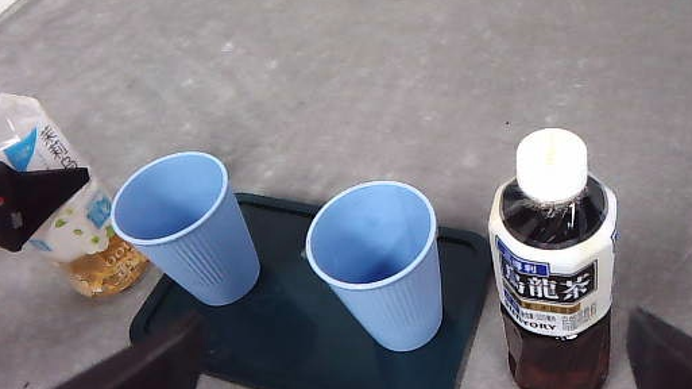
**my fingertips and the cups: how far apart, in metres?**
Estimated at 0.318 m.

**State the distance between the gripper fingertips and the pale bottle. In metres, please.**
Approximately 0.412 m.

